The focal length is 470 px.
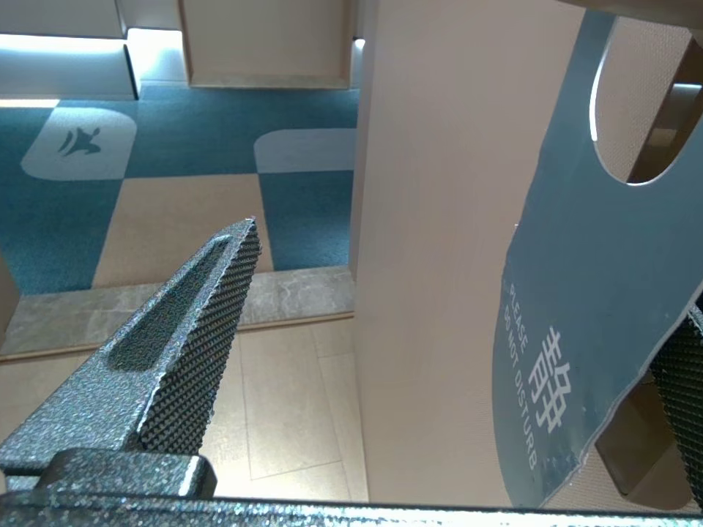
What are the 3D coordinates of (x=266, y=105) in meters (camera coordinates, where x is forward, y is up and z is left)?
(2.754, 0.897, 0.479)

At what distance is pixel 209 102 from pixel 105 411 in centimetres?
289.8

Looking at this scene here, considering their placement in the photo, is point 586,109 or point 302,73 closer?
point 586,109

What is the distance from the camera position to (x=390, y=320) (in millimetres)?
711

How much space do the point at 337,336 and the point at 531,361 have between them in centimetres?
124.3

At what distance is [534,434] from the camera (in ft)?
0.463

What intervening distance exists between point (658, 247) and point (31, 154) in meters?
2.554

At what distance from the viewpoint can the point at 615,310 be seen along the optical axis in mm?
102

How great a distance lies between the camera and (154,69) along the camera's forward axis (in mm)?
2869

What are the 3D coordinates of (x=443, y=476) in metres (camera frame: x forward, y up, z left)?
(0.432, -0.199, -0.086)

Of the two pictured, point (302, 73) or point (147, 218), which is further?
point (302, 73)

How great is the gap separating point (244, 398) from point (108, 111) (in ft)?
6.556

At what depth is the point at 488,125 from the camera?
0.321 meters

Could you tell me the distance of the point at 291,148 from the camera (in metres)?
2.327

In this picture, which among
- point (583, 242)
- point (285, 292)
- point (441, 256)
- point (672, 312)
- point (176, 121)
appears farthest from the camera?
point (176, 121)

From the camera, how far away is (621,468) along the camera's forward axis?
0.516ft

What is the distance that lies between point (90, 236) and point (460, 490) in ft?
5.519

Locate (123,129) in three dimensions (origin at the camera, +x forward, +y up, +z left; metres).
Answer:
(2.394, 0.645, 1.093)

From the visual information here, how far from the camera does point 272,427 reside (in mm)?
1156

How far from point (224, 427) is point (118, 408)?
1.178 m

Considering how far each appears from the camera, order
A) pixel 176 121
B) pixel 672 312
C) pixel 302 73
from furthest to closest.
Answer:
pixel 302 73 > pixel 176 121 > pixel 672 312

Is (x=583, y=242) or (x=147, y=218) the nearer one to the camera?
(x=583, y=242)

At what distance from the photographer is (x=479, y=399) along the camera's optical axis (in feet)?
1.097
